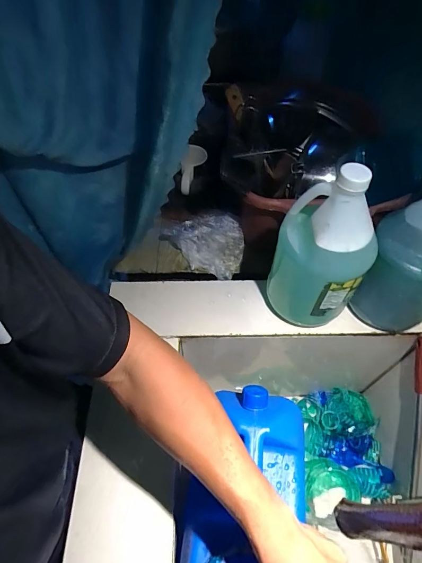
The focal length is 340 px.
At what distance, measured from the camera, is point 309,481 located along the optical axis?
0.78 meters

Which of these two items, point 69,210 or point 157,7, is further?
point 69,210

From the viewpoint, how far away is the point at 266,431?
46.3 cm

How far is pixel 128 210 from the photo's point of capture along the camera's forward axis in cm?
71.8

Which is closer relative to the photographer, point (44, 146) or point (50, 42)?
point (50, 42)

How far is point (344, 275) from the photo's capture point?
0.48m

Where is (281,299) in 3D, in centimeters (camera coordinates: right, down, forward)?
(12.8, 3.2, 61.4)

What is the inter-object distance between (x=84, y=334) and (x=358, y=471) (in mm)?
783

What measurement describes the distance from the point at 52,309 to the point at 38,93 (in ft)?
1.12

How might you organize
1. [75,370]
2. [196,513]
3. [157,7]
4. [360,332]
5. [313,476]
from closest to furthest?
[75,370]
[157,7]
[196,513]
[360,332]
[313,476]

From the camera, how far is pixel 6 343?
0.834 feet

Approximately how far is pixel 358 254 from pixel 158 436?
0.34 metres

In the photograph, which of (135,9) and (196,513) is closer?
(135,9)

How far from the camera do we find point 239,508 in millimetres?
311

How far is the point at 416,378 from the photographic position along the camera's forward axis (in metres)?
0.64

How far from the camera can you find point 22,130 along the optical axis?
1.523 feet

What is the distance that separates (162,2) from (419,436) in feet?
2.60

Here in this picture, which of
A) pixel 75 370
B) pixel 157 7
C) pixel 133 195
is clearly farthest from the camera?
pixel 133 195

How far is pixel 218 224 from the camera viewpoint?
0.79 meters

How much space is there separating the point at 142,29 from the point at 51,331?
0.39m

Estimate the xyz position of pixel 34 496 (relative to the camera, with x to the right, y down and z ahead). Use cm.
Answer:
(-17.0, 20.8, 32.8)

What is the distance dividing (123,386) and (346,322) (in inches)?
17.83

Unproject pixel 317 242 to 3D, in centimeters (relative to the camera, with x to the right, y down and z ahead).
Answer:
(14.7, -5.5, 47.0)
